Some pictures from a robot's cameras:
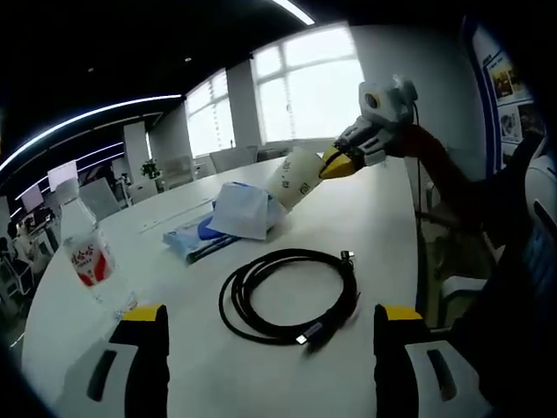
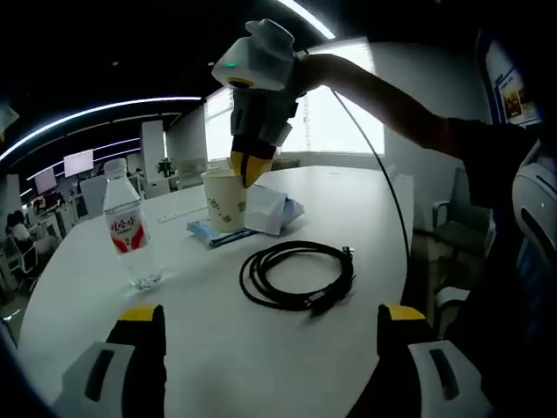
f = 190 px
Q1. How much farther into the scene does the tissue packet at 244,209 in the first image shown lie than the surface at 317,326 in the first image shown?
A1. About 196 millimeters

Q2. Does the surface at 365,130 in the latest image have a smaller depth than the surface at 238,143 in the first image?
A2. Yes

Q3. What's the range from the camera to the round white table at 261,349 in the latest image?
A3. About 125 millimeters

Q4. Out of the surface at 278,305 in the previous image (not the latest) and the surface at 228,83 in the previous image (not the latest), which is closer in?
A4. The surface at 278,305 in the previous image (not the latest)

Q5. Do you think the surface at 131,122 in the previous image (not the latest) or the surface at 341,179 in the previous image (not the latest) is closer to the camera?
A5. The surface at 341,179 in the previous image (not the latest)

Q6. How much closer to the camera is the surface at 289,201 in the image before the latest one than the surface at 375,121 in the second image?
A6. 1659 millimeters

